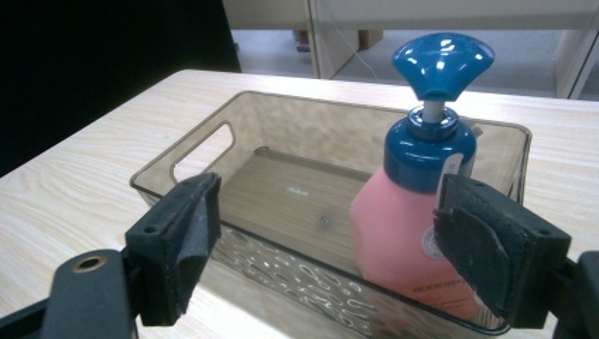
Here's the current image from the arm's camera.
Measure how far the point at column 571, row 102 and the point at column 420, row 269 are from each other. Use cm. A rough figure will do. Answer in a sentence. The estimated distance from the point at column 420, row 269 to the point at column 571, row 102 is 35 centimeters.
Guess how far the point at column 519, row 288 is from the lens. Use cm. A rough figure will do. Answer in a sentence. Looking through the camera, the point at column 519, row 288 is about 7 centimeters away.
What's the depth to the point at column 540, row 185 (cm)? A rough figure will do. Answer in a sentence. The distance from the camera to the point at column 540, row 185 is 27 centimeters.
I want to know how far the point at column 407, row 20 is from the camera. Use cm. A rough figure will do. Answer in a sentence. Measured from the camera, the point at column 407, row 20 is 149 centimeters away.
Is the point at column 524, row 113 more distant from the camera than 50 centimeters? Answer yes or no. No.
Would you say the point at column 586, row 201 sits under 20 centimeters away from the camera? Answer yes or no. No.
